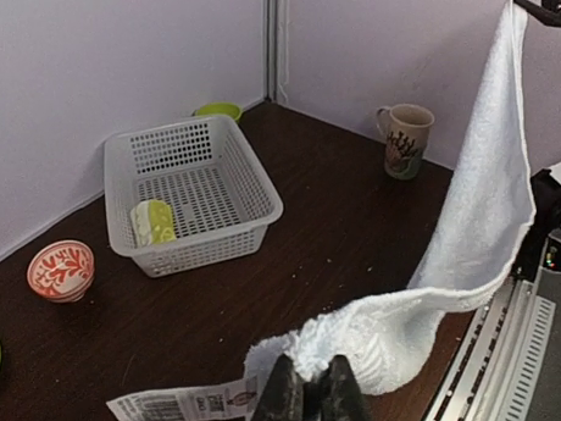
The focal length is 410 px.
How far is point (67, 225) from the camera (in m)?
0.691
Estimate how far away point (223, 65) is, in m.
0.993
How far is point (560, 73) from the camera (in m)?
0.711
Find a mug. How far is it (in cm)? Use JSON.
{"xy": [404, 125], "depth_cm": 77.6}
